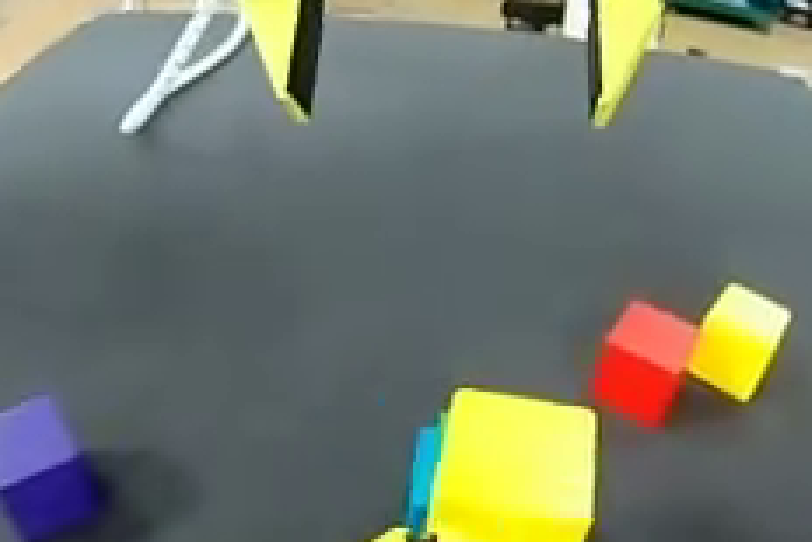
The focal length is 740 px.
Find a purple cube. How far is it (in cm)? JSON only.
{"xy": [43, 477], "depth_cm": 18.9}
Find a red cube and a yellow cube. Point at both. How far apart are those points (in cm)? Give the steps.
Red cube: at (649, 347), depth ≈ 26.2 cm
Yellow cube: at (743, 330), depth ≈ 27.4 cm
Offset across the image ≈ 4.3 cm
Depth offset = 27.4 − 26.2 = 1.2 cm
Straight-line distance = √(offset across the image² + depth offset²) = √(4.3² + 1.2²) = 4.5 cm
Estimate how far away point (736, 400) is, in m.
0.281
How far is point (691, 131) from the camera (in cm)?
49.2
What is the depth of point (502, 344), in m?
0.299
